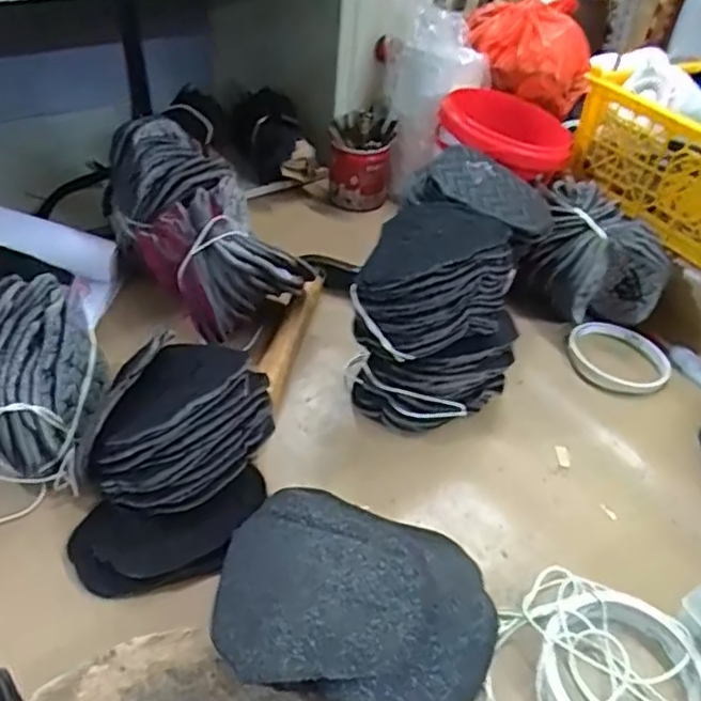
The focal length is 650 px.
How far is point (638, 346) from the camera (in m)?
0.56
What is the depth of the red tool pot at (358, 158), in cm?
72.2
